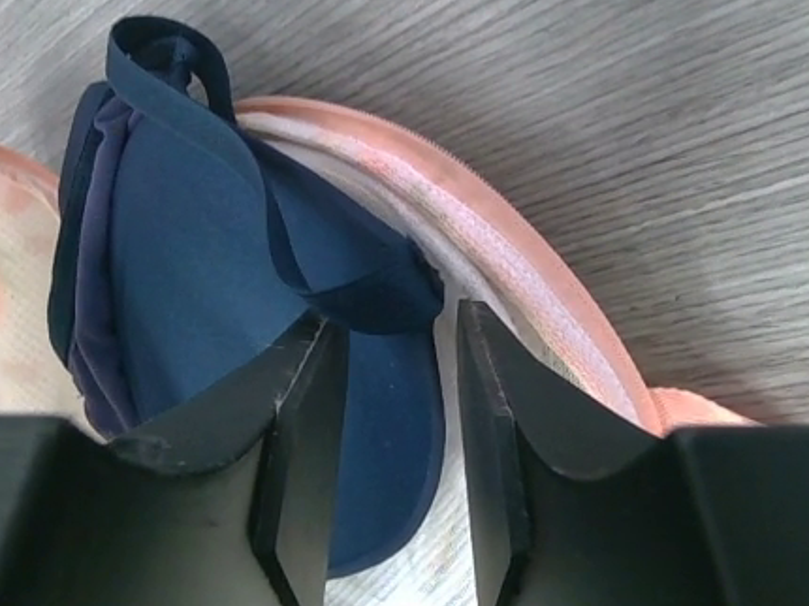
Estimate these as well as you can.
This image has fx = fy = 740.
Quick check: fingertips to the bra at (166, 245), along the approach axis, how far?
=> About 1.2 in
What lateral correction lines the TCP up with the bra at (166, 245)?
=> Left 2.3 in
